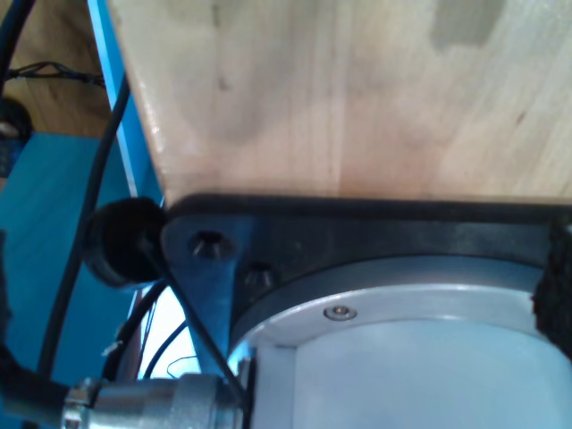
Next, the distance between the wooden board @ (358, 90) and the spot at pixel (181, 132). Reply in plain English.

Straight-line distance, the wooden board @ (358, 90) to the spot at pixel (181, 132): 1.5 in.

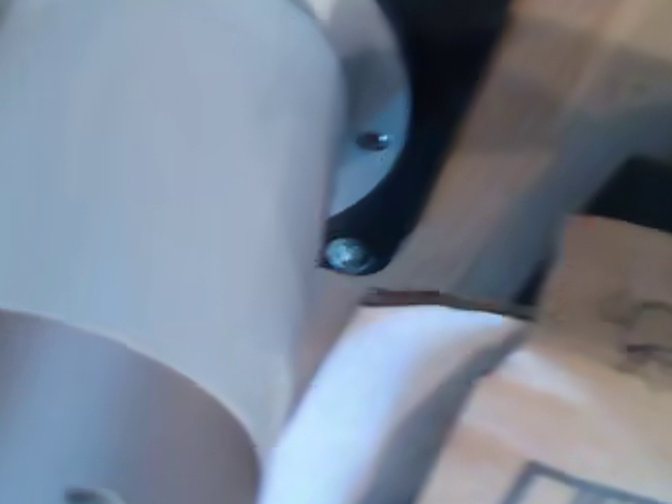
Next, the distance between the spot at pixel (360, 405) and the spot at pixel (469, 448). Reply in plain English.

Straight-line distance, the spot at pixel (360, 405) to the spot at pixel (469, 448): 1.3 in.

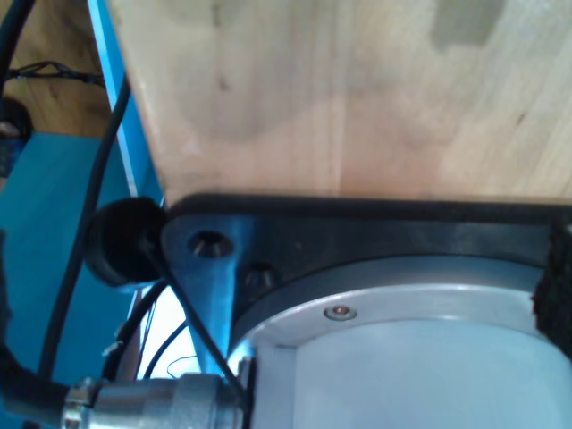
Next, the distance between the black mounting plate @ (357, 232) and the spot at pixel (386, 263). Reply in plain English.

Straight-line distance, the black mounting plate @ (357, 232) to the spot at pixel (386, 263): 0.4 in.

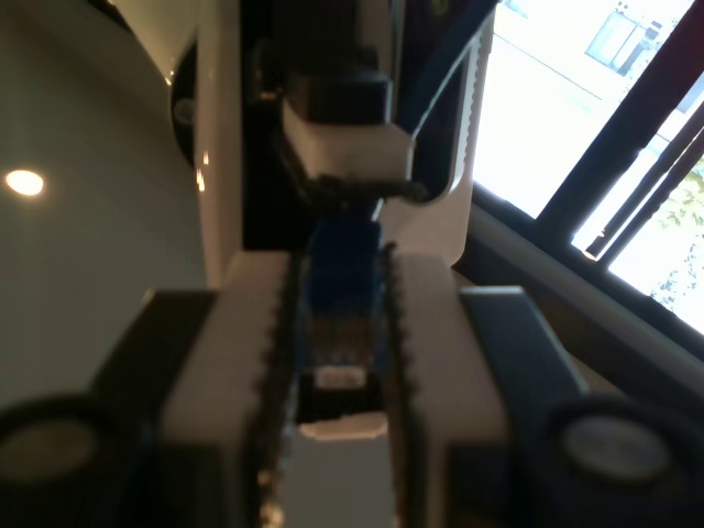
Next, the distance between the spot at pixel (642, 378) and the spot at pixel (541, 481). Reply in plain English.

Straight-line distance, the spot at pixel (642, 378) to the spot at pixel (541, 481): 86.7 in.

